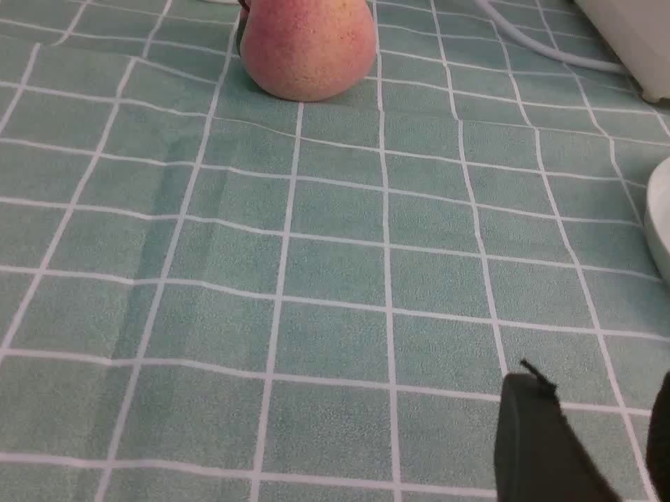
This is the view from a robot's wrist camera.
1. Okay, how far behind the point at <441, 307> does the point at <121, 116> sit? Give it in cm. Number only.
5
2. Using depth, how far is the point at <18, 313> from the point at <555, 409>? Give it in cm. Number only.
19
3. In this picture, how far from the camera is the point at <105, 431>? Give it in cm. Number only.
20
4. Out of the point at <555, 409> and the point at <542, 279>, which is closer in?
point at <555, 409>
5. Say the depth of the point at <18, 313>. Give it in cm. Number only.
23
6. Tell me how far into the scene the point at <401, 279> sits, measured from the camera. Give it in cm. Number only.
28
